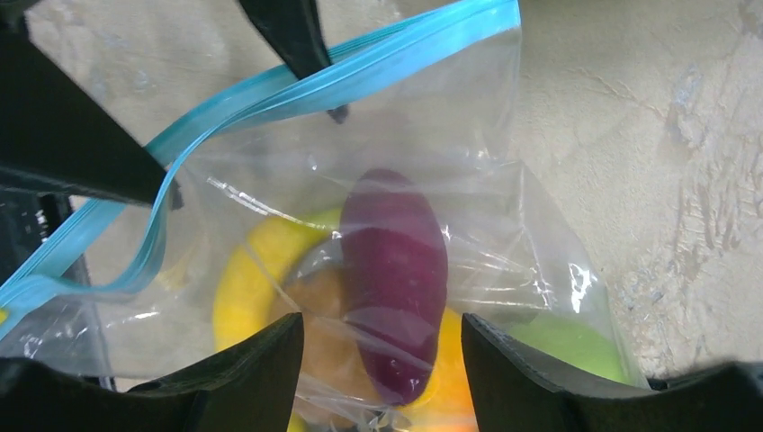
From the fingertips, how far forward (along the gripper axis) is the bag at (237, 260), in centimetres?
7.0
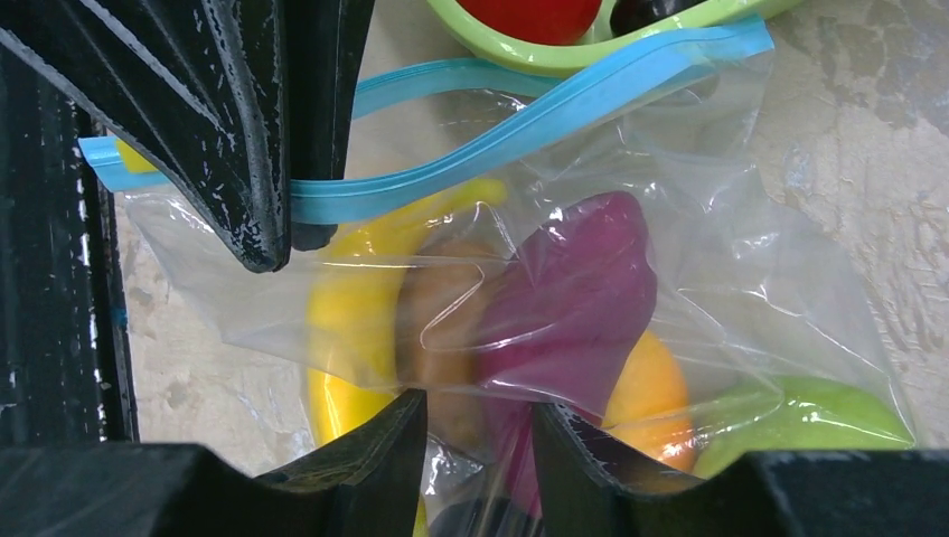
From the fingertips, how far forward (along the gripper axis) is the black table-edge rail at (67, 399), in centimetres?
6.2
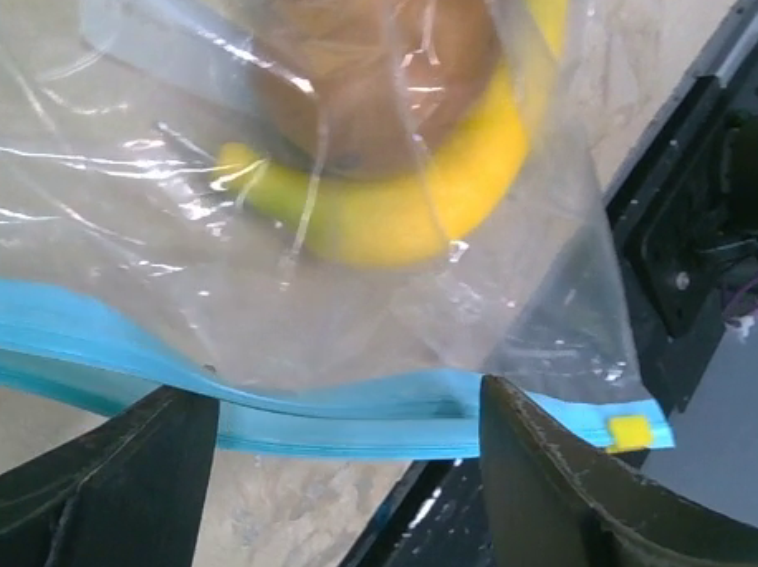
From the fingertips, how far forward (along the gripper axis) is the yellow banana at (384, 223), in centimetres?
7.6
